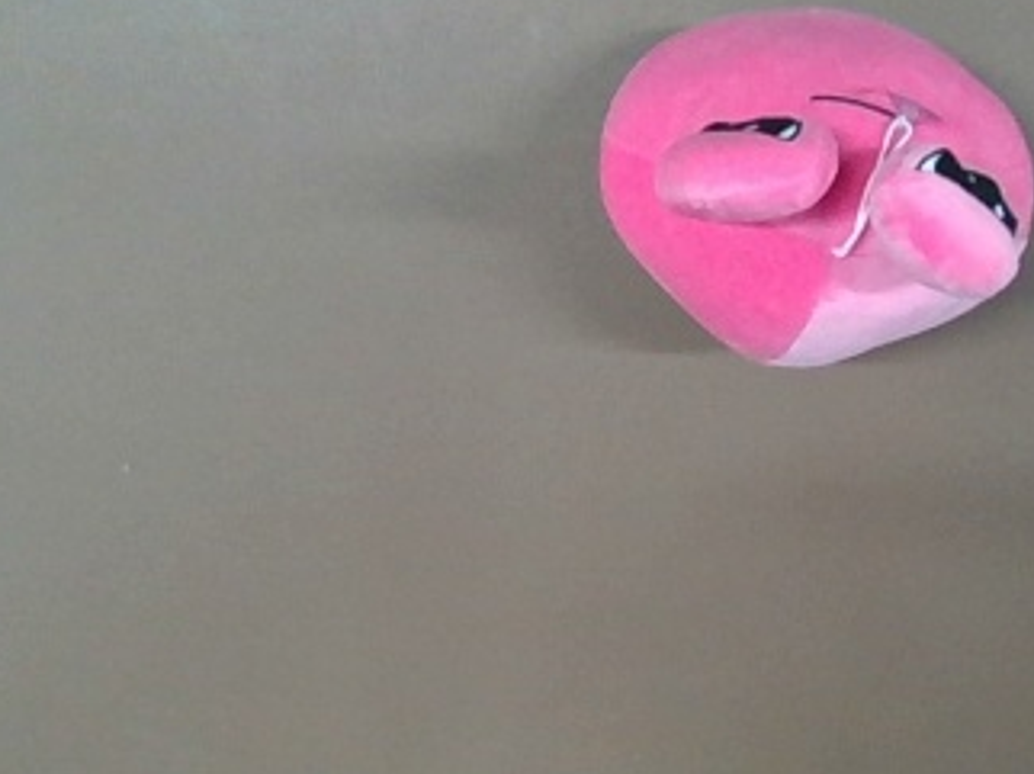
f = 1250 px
<question>Judging by the image, how wide do you think the pink toy at x=817, y=178 is?</question>
<answer>0.167 meters</answer>
<question>How far away from the viewer does the pink toy at x=817, y=178 sit?</question>
<answer>0.416 meters</answer>
